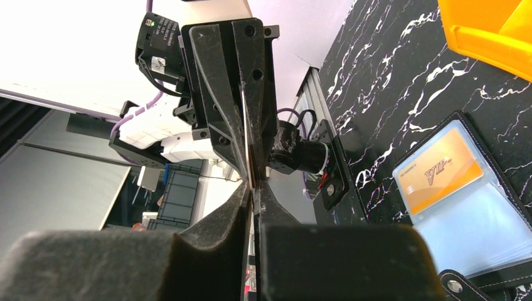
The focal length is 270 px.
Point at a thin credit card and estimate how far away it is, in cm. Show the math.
Position in the image: (444, 168)
Opposite edges: (402, 190), (470, 150)
Apparent span = √((470 − 402)² + (190 − 150)²) = 79 px
Actual span ≈ 8.3 cm
Distance = focal length × actual span ÷ apparent span = 270 × 8.3 ÷ 79 = 28.4 cm
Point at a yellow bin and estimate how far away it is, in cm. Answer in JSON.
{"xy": [486, 24], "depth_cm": 24.8}
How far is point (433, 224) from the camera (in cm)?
26.7
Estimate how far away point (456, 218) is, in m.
0.246
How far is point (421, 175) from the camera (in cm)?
29.2
